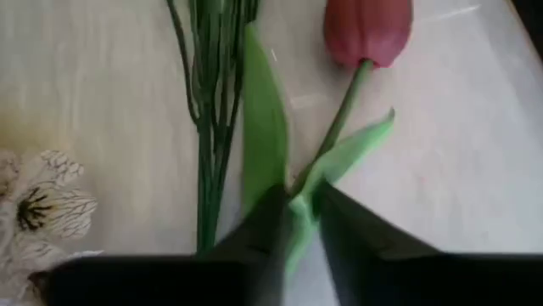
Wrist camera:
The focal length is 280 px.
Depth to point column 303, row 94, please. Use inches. About 4.6in from the camera.
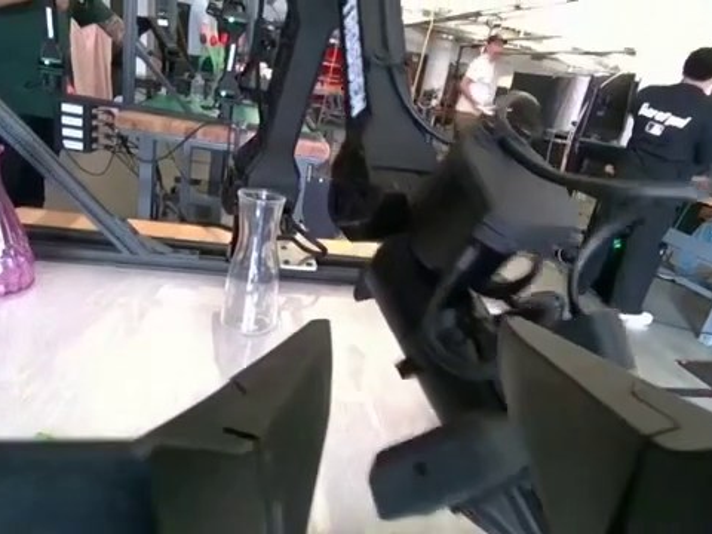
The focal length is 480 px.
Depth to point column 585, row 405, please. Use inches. About 2.8in from the camera.
